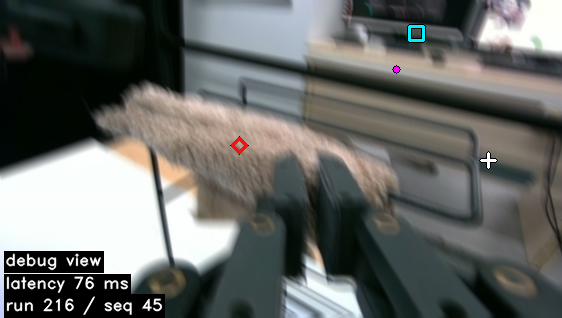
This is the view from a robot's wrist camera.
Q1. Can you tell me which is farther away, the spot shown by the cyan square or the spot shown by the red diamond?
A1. The spot shown by the cyan square.

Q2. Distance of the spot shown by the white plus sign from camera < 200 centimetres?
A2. Yes.

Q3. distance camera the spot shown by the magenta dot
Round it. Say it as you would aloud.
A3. One hundred seventeen centimetres.

